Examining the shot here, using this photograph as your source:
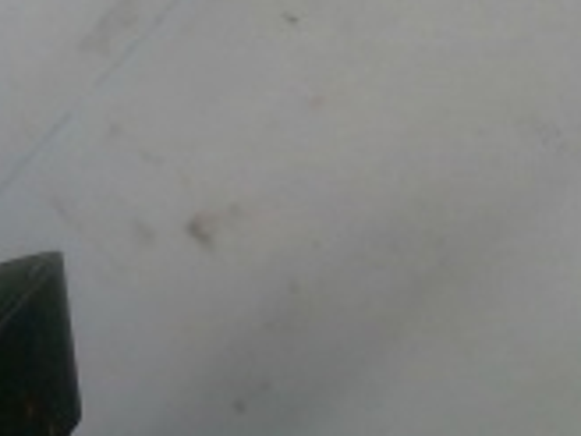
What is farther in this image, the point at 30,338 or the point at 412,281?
the point at 412,281

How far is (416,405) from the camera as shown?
0.182 m

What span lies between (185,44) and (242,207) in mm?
39

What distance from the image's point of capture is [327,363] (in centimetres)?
18.3

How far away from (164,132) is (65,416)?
0.309ft

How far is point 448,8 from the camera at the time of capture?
0.170 m

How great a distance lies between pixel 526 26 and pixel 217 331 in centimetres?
9.9

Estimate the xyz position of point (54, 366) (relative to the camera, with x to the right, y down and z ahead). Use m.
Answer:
(-0.028, 0.018, 0.093)

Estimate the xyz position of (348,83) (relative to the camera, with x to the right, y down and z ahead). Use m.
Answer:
(0.013, -0.030, 0.174)

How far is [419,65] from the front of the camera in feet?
0.565

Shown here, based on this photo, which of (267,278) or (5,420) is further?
(267,278)

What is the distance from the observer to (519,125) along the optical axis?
172mm

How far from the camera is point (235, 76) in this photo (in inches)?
6.96

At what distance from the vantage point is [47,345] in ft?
0.299

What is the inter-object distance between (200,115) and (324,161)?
0.100ft

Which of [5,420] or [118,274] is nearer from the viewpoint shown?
[5,420]

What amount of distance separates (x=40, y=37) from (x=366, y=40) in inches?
2.95

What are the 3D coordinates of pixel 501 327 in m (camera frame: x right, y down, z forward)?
(0.050, 0.026, 0.178)

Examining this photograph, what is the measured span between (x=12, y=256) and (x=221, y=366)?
0.057 m

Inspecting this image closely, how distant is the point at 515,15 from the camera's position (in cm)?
16.9

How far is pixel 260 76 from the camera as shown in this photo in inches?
6.93
